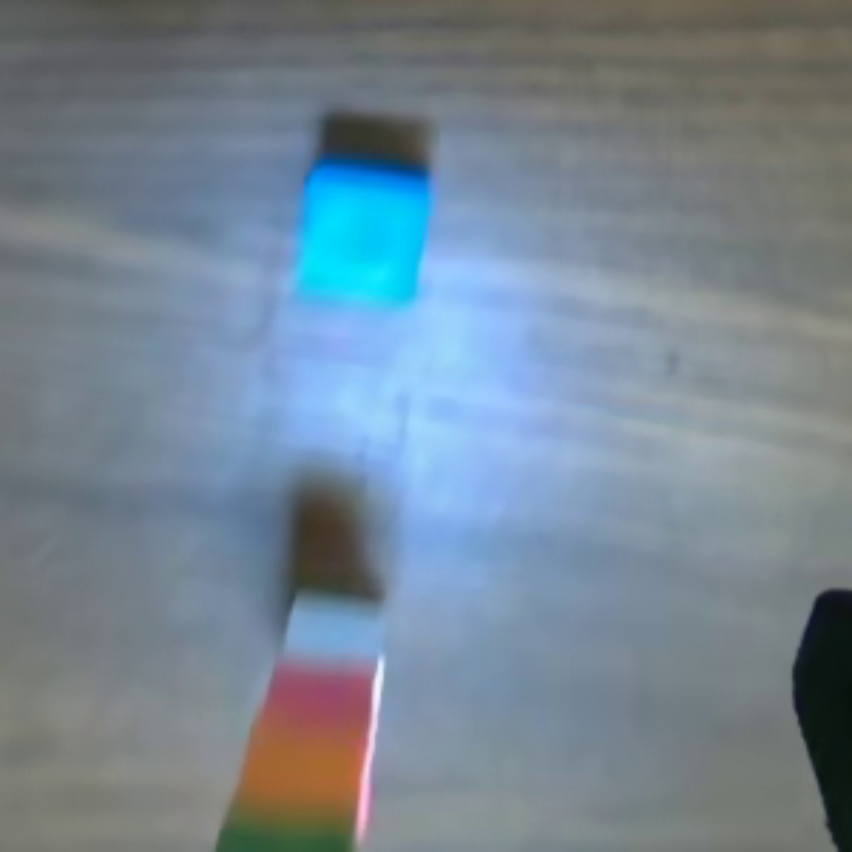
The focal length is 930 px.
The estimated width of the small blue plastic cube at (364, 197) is 0.03 metres.
